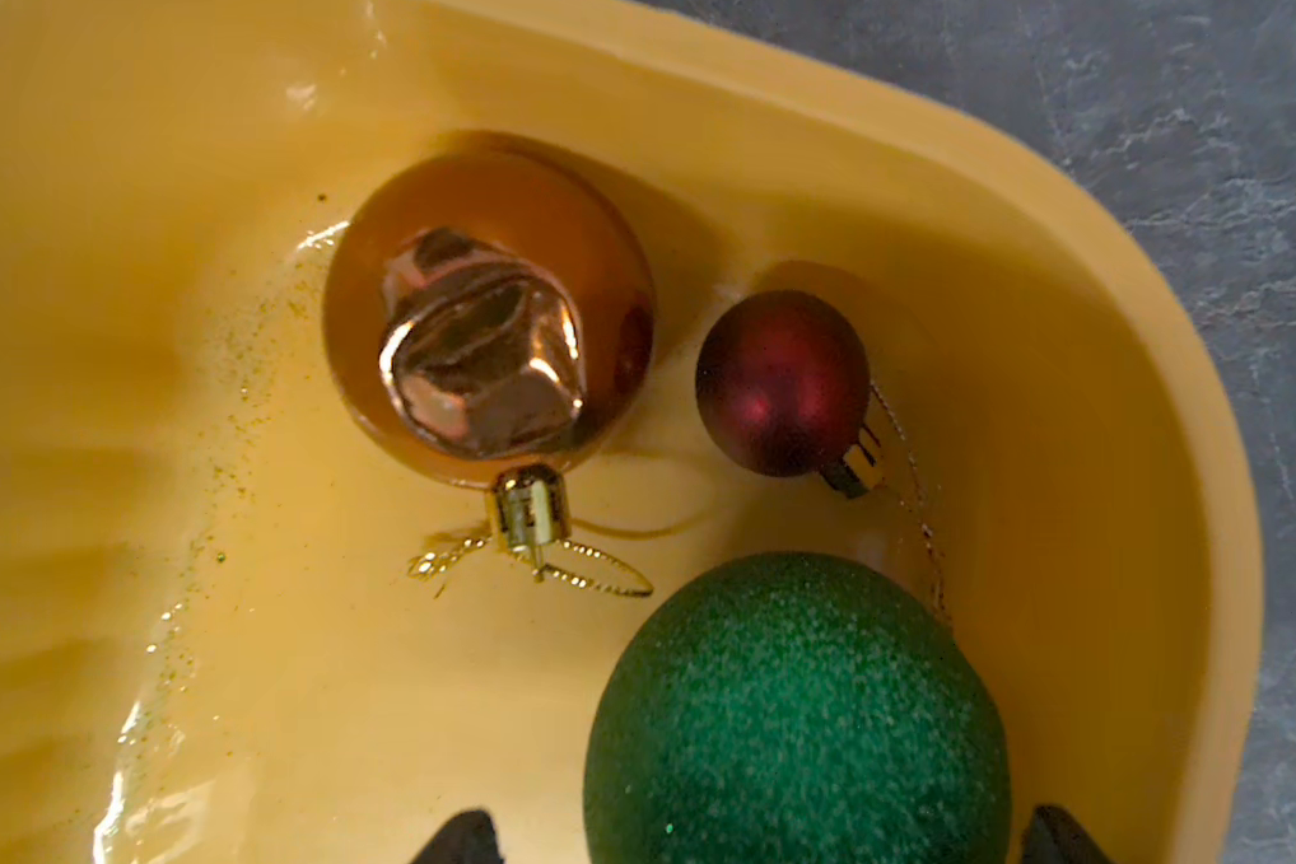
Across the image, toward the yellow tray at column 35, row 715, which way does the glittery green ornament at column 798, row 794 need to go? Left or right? left
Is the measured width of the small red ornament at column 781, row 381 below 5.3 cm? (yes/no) yes
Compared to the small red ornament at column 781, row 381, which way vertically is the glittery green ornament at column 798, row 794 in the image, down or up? down
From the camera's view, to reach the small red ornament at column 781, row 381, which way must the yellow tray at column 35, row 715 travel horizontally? right
